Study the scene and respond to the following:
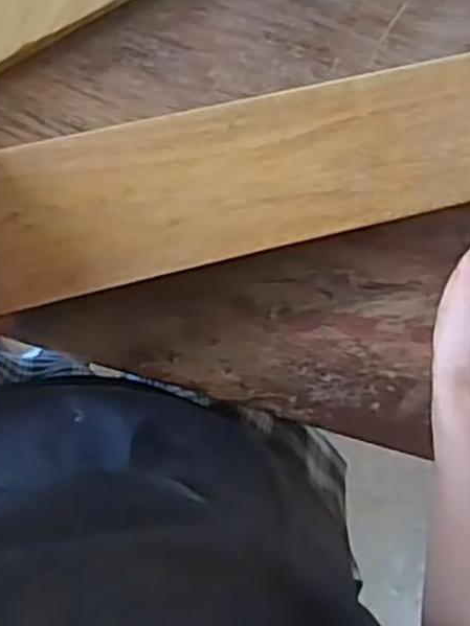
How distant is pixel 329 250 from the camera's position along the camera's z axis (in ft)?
1.518

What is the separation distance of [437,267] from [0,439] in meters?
0.257

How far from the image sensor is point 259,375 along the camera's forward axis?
0.462 meters

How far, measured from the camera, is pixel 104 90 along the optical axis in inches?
17.39

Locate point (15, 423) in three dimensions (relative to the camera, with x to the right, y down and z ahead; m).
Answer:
(-0.104, 0.051, 0.389)

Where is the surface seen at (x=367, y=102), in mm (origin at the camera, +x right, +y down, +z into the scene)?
(73, -117, 433)

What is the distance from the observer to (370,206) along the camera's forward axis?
0.435 m

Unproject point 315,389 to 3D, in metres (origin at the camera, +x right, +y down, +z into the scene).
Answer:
(0.046, 0.041, 0.468)

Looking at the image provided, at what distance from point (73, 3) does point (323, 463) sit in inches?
13.47

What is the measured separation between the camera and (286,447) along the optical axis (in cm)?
52.6

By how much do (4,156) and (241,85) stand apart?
0.459ft

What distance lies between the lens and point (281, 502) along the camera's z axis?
41.4cm

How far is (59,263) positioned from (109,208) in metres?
0.038

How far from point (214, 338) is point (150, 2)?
7.70 inches

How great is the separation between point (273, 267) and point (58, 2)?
190 mm

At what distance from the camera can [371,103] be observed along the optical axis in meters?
0.433

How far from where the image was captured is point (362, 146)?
43.3cm

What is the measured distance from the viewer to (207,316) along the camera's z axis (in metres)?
0.453
